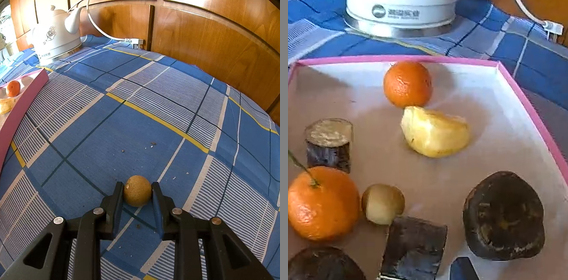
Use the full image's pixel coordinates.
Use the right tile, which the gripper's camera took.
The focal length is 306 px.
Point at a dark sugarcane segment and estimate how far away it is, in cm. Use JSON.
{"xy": [412, 254], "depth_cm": 12.9}
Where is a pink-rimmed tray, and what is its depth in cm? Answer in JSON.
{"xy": [529, 153], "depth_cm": 21.7}
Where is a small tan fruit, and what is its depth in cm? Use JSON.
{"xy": [382, 203], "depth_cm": 16.1}
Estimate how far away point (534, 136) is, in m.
0.209
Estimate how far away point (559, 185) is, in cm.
18.2
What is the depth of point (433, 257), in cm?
12.8
